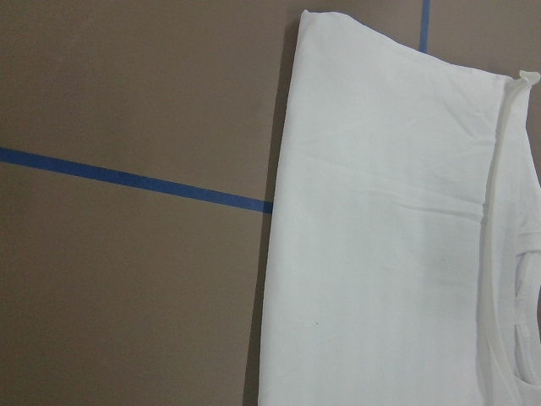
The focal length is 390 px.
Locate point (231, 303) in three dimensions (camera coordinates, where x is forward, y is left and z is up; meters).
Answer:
(0.318, 0.032, -0.079)

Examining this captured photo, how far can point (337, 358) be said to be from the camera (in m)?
0.34

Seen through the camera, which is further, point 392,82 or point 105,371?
point 392,82

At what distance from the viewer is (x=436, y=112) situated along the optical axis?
41.6 cm

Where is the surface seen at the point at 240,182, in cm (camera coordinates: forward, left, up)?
(33.2, 2.6, 1.9)

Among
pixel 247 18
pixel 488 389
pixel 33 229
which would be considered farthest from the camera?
pixel 488 389

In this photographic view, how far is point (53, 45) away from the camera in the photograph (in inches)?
11.57

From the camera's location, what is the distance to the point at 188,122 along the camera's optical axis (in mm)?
323

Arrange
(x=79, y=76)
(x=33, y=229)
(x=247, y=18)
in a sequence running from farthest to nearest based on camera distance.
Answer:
(x=247, y=18)
(x=79, y=76)
(x=33, y=229)

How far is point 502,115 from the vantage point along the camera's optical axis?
454 millimetres

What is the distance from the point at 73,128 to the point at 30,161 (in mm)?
38

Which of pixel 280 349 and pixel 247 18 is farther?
pixel 247 18

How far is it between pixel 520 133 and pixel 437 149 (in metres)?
0.13

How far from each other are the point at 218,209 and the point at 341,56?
193 millimetres

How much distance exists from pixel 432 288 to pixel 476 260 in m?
0.06

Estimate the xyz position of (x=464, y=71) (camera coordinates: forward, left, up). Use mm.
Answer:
(438, -216, 149)

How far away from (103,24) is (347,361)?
1.126ft

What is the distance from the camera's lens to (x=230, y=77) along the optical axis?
0.34 metres

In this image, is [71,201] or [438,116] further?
[438,116]

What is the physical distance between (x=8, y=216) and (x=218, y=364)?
0.613 feet

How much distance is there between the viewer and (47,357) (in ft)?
0.89

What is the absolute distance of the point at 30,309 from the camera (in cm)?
27.0

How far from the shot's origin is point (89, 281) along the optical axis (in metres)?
0.28
